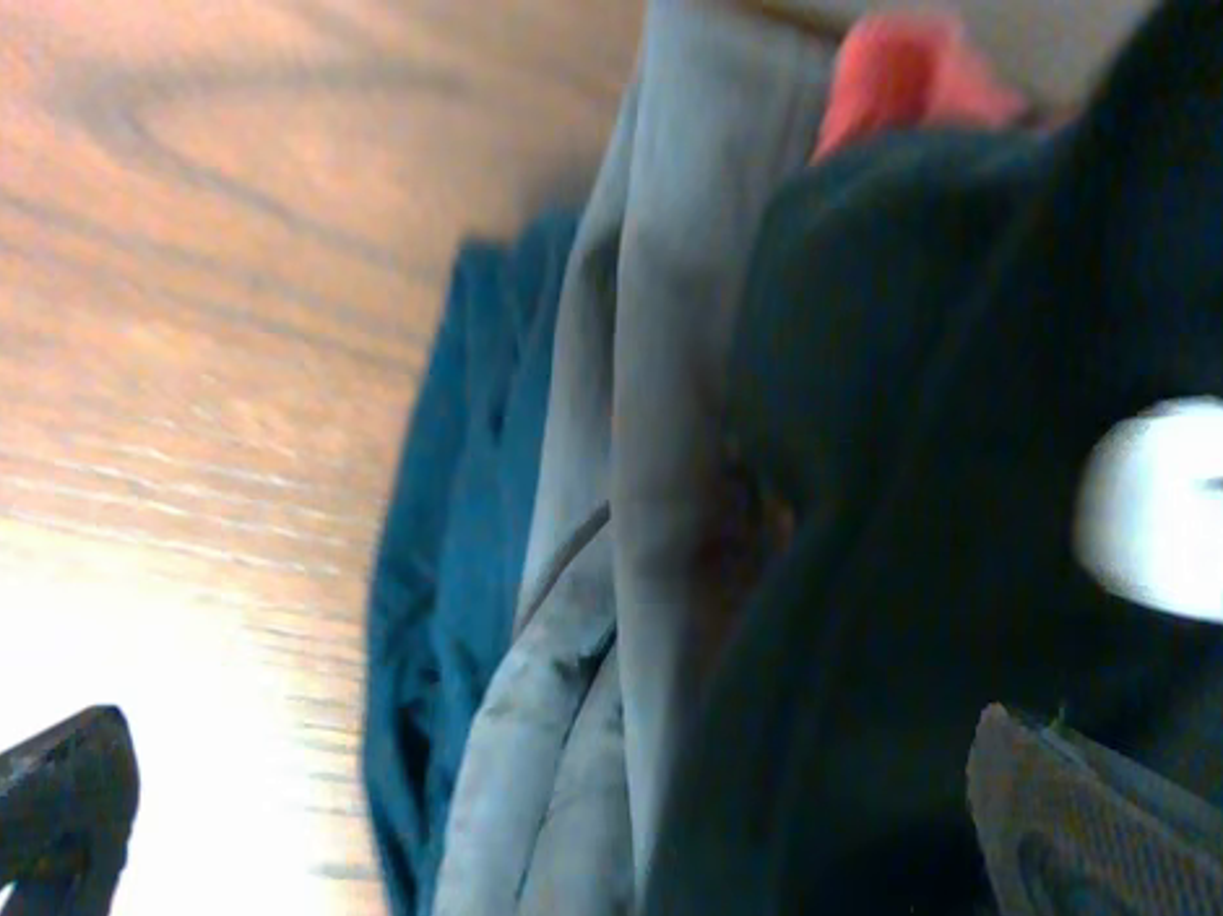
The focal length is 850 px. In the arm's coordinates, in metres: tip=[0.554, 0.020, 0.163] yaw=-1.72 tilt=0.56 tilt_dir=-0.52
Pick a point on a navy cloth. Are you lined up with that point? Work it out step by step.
Navy cloth: at (464, 490)
Where the gripper would land: (435, 641)
Error right in the image ≈ 0.006 m
Error up in the image ≈ 0.039 m
Image right, in the arm's axes = (cos(yaw), sin(yaw)) = (cos(-1.72), sin(-1.72)) = (-0.149, -0.989)
Image up, in the arm's axes = (-sin(yaw), cos(yaw)) = (0.989, -0.149)
Move = error right * image right + error up * image up = 0.006 * (-0.149, -0.989) + 0.039 * (0.989, -0.149) = (0.038, -0.012) m
Target = tip + move = (0.554, 0.020) + (0.038, -0.012) = (0.592, 0.008) m
Distance to move = sqrt(0.038^2 + (-0.012)^2) = 0.040 m
Lined up (within 0.02 m)? 0.040 >= 0.02, so no
